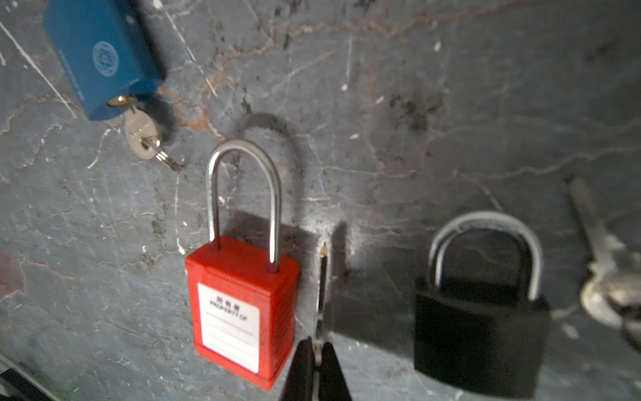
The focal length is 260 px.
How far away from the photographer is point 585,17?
0.181 feet

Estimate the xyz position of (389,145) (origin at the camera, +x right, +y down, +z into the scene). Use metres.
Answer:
(0.020, -0.015, 0.076)

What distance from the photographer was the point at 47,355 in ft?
0.82

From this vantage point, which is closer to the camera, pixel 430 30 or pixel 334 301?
pixel 430 30

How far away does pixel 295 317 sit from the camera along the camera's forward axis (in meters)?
0.11

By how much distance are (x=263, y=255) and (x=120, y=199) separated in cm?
8.7

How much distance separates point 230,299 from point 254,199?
3.5cm

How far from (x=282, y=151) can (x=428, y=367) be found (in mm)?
79

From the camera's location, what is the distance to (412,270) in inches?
3.32

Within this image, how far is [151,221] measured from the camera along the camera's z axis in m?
0.13

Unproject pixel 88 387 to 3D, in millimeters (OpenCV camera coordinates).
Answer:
(-215, 162, 232)

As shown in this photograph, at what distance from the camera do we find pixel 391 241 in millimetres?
84

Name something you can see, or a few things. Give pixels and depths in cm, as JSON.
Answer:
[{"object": "red padlock", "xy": [243, 310], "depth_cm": 9.1}, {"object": "blue padlock", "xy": [99, 47], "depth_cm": 8.7}, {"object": "loose key", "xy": [617, 282], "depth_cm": 6.5}, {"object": "black padlock", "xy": [482, 325], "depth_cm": 6.8}, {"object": "silver key", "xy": [141, 140], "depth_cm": 10.1}]

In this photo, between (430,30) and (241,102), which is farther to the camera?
(241,102)

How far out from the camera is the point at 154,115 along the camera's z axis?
106 mm

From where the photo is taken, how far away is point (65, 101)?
12.5 cm

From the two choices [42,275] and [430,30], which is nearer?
[430,30]

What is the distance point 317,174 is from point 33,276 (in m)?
0.27
